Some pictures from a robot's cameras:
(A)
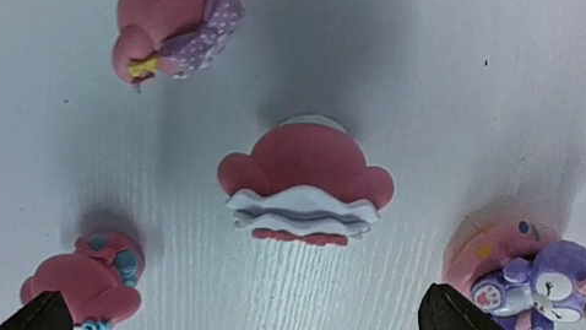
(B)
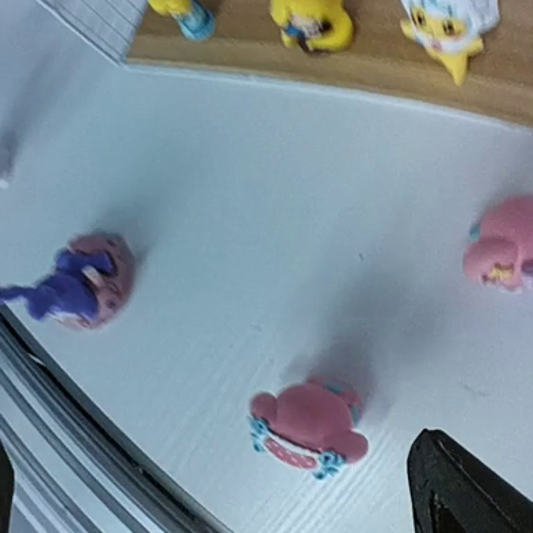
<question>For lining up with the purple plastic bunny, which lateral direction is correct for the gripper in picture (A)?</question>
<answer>right</answer>
